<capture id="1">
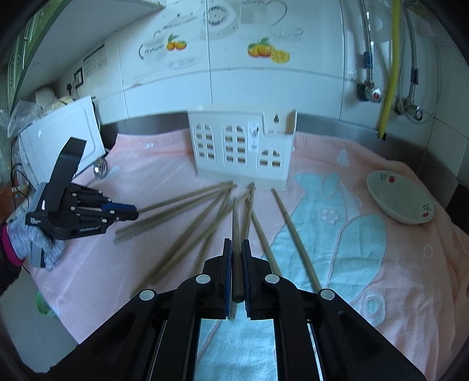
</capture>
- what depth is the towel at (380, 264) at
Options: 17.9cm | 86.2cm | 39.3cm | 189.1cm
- 17.9cm
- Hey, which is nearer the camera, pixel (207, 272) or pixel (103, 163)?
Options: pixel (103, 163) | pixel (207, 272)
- pixel (207, 272)
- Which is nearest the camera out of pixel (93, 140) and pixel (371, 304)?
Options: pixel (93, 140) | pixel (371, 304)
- pixel (371, 304)
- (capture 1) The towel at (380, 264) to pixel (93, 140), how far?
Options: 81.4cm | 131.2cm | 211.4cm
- 81.4cm
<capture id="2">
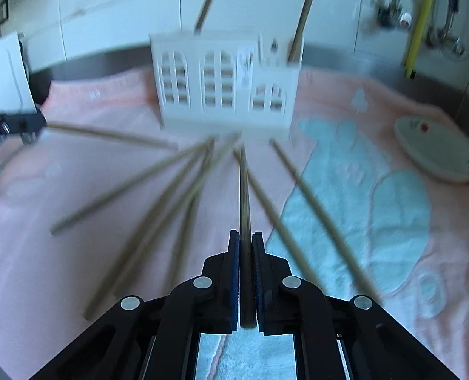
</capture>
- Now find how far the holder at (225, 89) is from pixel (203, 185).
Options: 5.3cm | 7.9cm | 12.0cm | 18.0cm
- 12.0cm
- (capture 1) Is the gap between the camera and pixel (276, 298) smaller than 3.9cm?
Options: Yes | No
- No
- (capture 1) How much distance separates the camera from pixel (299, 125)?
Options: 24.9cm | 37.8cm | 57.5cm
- 37.8cm
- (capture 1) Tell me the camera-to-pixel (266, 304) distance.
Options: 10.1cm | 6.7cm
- 6.7cm
